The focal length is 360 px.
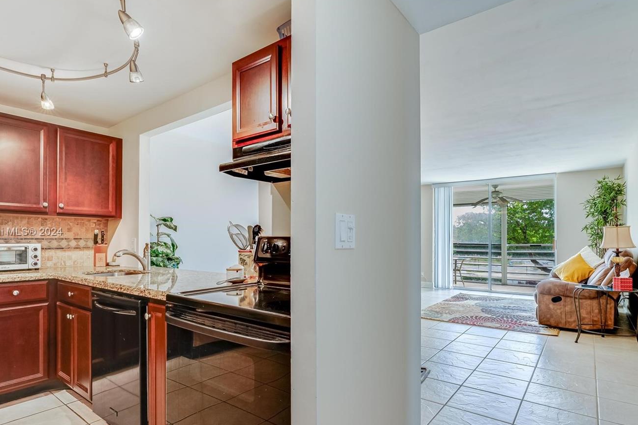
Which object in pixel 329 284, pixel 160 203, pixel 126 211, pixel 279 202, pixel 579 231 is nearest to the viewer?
pixel 329 284

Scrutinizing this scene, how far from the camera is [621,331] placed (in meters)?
4.63

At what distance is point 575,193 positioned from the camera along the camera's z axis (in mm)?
6925

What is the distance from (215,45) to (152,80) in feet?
2.42

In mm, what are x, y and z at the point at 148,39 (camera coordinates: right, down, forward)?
(-1023, -1032, 2161)

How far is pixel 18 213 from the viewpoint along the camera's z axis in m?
2.86

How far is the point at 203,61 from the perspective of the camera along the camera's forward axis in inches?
96.1

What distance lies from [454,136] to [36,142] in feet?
14.4

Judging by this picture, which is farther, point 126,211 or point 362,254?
point 126,211

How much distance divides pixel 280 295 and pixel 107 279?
1.37m

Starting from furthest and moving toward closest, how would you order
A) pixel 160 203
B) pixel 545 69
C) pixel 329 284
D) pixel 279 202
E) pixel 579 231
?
pixel 579 231
pixel 160 203
pixel 545 69
pixel 279 202
pixel 329 284

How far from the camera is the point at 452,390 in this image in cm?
280

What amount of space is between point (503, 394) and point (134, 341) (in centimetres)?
263

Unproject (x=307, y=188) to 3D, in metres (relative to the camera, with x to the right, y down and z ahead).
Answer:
(-0.04, -0.07, 1.12)

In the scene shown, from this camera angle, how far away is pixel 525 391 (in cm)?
279

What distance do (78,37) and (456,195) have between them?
7797mm

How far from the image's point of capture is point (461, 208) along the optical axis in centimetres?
834

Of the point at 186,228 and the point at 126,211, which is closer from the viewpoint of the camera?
the point at 126,211

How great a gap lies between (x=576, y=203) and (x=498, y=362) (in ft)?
15.9

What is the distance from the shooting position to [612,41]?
252 cm

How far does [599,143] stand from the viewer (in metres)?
5.02

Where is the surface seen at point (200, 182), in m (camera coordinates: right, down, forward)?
(-1.79, -0.44, 5.36)
